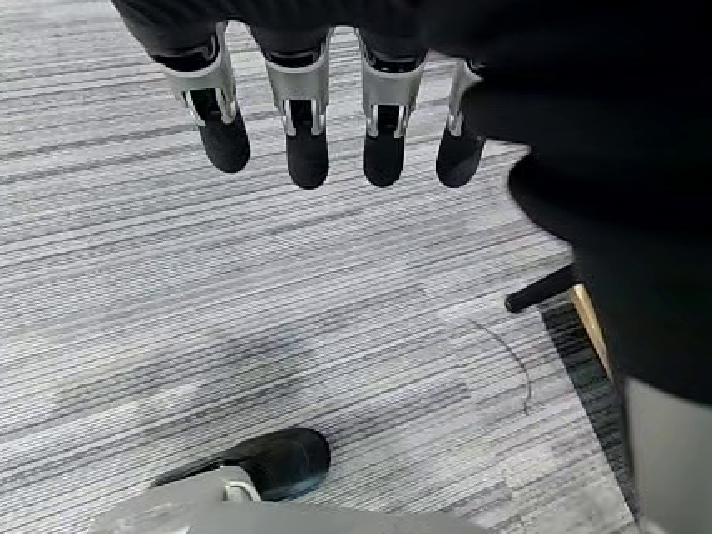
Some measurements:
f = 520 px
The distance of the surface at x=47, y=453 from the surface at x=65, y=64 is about 43.9 cm.
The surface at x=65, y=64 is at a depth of 61.1 cm.
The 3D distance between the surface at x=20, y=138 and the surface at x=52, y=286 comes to 17.7 cm.
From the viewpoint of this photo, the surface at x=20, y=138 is 57.0 cm away.
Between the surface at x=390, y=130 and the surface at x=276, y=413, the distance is 42.7 cm.
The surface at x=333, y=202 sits 63.8 cm from the camera.
